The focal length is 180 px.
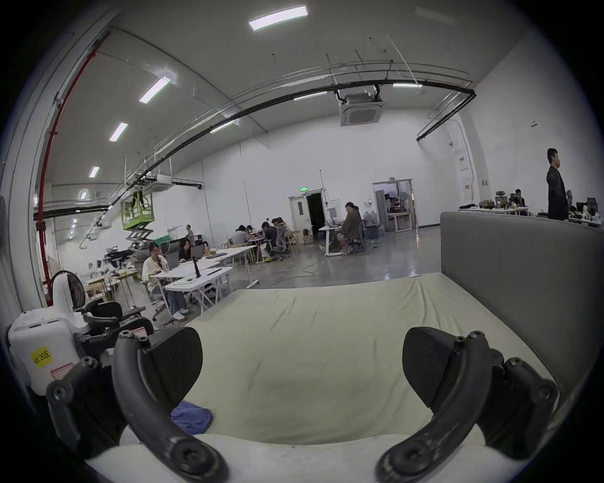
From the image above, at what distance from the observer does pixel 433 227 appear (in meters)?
5.973

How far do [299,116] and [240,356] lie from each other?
25.541 ft

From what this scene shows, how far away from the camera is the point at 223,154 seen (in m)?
7.704

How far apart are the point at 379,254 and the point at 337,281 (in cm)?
169.0

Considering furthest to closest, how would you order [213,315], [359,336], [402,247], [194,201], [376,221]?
[194,201] > [376,221] > [402,247] > [213,315] > [359,336]

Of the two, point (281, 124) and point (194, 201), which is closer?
point (281, 124)

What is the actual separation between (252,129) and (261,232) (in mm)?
3972

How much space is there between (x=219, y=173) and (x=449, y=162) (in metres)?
10.594

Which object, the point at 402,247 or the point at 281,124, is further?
the point at 281,124

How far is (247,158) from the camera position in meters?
7.464

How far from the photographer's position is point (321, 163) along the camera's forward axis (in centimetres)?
675.3

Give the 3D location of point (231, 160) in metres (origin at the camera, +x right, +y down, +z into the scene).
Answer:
(-3.399, -3.928, 7.666)

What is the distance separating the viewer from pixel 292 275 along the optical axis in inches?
142.96

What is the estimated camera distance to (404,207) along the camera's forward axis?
6393mm

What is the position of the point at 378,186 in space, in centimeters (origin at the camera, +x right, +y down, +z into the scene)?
(303.6, -219.7, 646.6)

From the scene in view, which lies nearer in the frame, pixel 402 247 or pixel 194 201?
pixel 402 247

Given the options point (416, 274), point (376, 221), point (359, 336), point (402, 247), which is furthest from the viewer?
point (376, 221)

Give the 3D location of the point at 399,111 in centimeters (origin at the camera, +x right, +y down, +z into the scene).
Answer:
(412.2, -549.9, 548.7)

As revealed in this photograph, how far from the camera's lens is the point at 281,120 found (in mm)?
6200

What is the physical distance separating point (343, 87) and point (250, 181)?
5898 millimetres

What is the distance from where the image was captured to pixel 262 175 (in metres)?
7.429

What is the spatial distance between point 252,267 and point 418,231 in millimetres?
5953

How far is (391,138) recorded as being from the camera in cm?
586.4
